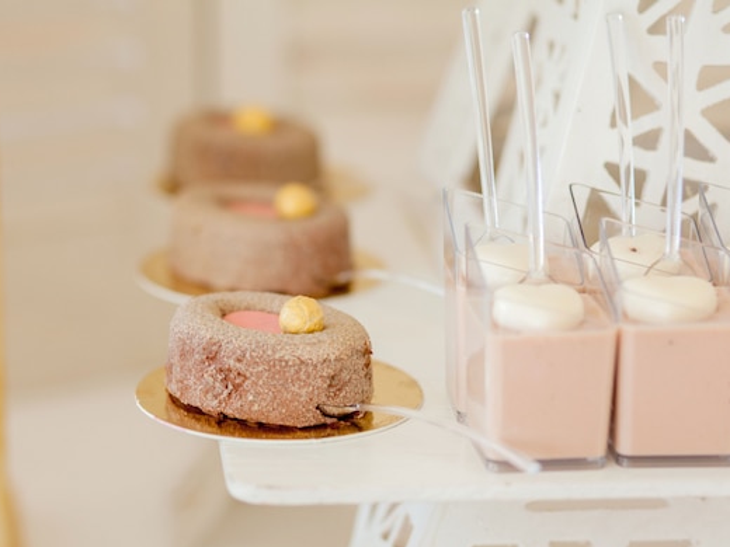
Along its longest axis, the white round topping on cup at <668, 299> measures 0.030 m.
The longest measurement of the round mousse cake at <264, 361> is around 0.069 m.
